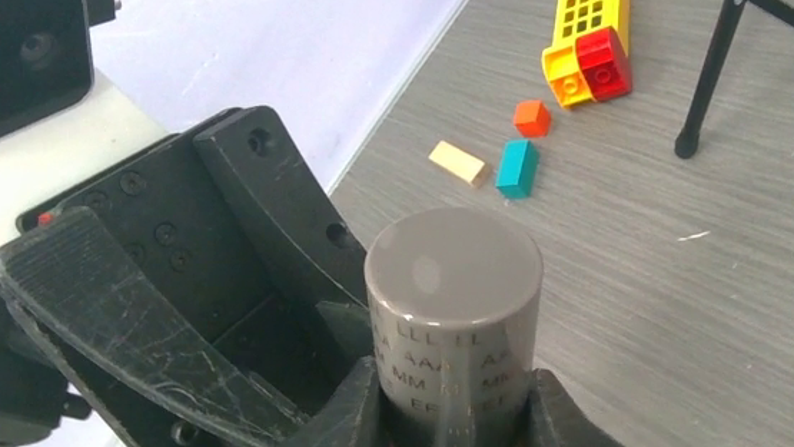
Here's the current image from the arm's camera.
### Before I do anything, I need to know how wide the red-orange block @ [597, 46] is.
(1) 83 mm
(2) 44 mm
(2) 44 mm

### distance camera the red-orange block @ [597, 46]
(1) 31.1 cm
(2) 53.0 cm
(2) 53.0 cm

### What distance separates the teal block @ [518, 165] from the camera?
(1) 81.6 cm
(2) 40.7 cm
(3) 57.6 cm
(3) 57.6 cm

